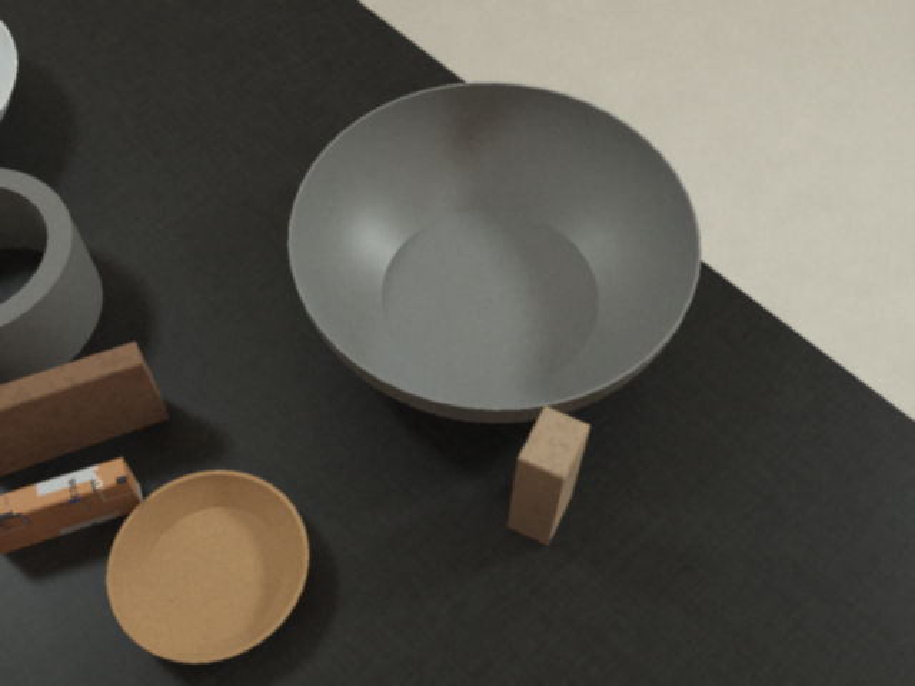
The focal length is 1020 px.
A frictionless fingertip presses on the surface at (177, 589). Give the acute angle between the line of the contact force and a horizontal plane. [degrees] 90°
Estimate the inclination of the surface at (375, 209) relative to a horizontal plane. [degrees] 41°
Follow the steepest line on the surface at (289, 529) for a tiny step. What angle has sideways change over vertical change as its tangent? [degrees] 38°
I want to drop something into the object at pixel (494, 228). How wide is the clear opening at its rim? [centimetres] 18.1 cm
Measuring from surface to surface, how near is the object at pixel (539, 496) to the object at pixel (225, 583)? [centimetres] 8.4 cm
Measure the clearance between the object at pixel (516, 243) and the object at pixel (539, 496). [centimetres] 0.7 cm
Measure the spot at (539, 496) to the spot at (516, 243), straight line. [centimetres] 16.1 cm
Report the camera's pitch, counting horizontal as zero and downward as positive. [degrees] 58°
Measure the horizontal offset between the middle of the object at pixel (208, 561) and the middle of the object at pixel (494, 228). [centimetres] 18.3 cm
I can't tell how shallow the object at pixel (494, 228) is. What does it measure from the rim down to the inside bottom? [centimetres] 5.2 cm
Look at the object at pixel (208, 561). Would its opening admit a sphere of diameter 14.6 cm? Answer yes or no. no
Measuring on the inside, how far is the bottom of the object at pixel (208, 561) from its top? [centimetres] 1.2 cm
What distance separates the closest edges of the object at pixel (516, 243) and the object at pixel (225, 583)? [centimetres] 5.8 cm
